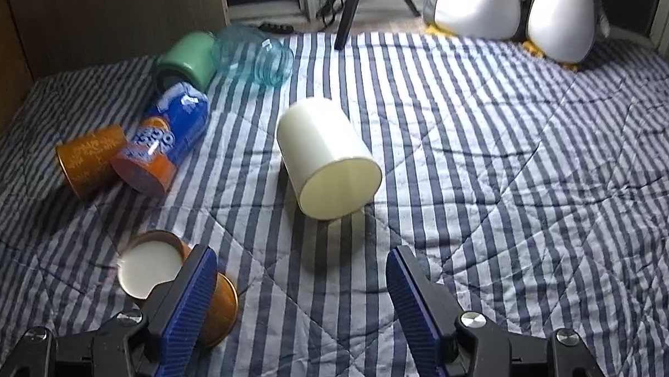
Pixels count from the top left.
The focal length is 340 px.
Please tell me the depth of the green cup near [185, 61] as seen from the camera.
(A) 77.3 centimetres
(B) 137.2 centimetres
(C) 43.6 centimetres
C
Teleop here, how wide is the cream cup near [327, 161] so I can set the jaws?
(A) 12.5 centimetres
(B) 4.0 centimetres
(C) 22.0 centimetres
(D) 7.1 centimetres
D
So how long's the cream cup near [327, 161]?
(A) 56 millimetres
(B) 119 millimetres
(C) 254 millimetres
B
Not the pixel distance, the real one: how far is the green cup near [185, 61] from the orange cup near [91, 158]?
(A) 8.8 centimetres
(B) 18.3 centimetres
B
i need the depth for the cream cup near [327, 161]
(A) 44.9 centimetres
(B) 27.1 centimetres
B
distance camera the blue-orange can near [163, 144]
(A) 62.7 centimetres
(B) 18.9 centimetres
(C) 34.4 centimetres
C
